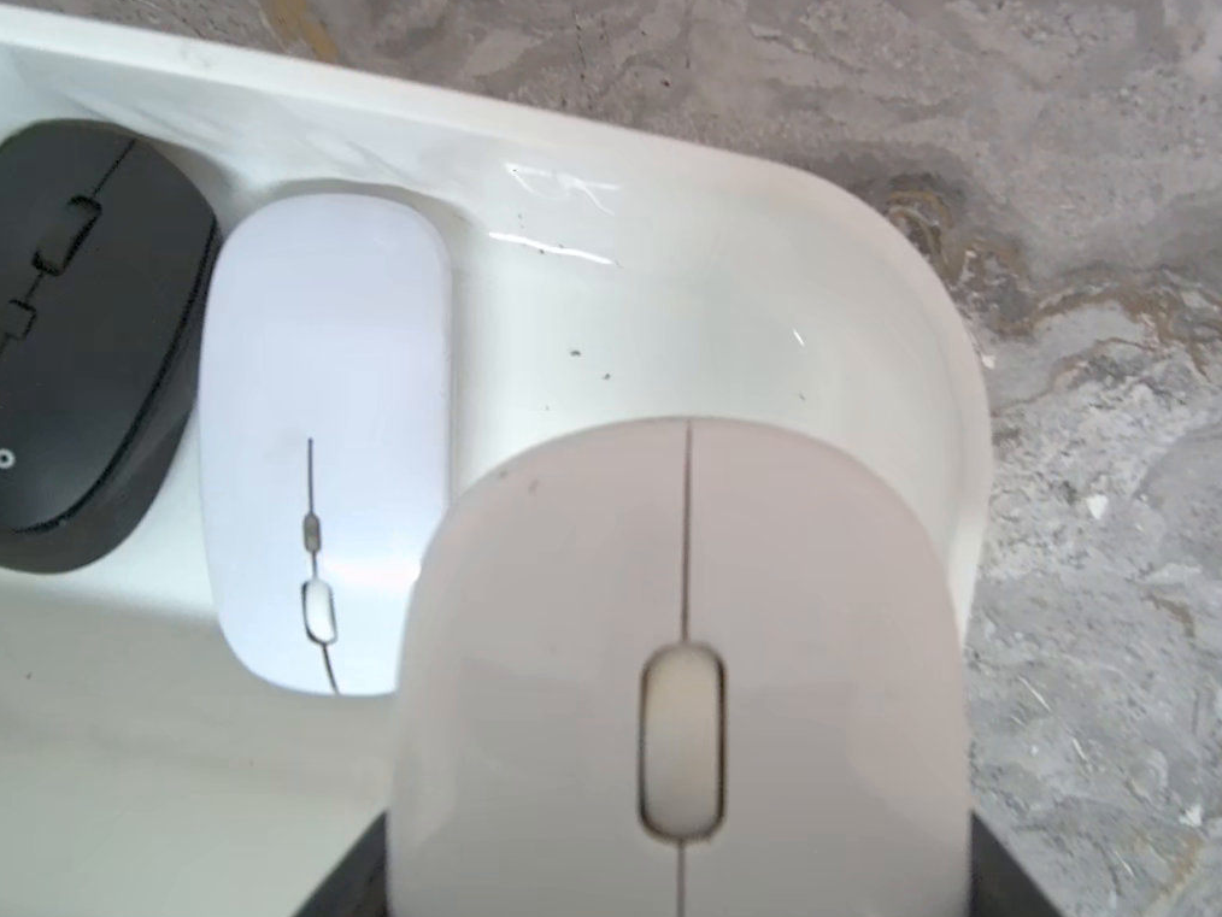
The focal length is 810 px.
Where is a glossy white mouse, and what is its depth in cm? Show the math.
Location: (677, 829)
Edge pixels: (397, 771), (967, 771)
Span in the image = 967 - 397 = 570 px
Physical span ≈ 5.3 cm
Depth = focal length * physical span / span in the image = 810 * 5.3 / 570 = 7.5 cm
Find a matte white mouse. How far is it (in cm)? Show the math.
Location: (324, 336)
Edge pixels: (319, 691), (327, 194)
Span in the image = sqrt((327 - 319)^2 + (691 - 194)^2) = 497 px
Physical span ≈ 11.2 cm
Depth = focal length * physical span / span in the image = 810 * 11.2 / 497 = 18.3 cm
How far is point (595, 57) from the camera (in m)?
0.201
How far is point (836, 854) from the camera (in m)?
0.073
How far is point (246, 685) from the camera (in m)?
0.214
